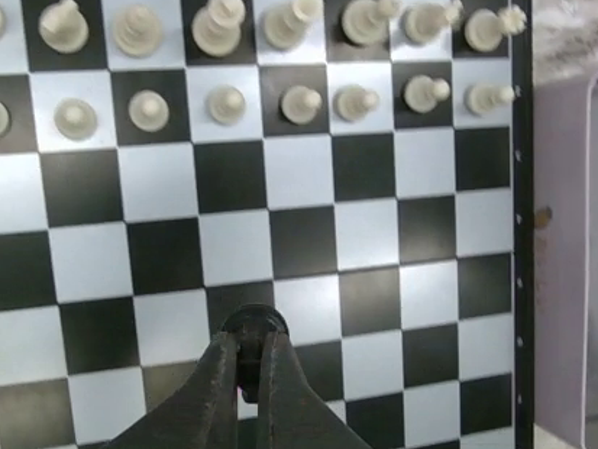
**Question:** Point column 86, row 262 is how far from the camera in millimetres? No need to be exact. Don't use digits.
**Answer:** Two hundred sixty-four millimetres.

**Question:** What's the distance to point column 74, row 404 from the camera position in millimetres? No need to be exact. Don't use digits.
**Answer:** Two hundred sixty-seven millimetres.

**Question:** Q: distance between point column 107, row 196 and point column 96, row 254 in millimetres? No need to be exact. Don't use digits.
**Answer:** Twenty-five millimetres.

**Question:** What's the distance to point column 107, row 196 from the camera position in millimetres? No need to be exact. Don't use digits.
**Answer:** Two hundred sixty-four millimetres.

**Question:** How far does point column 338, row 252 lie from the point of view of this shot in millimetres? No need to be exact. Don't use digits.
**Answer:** Two hundred ninety-five millimetres.

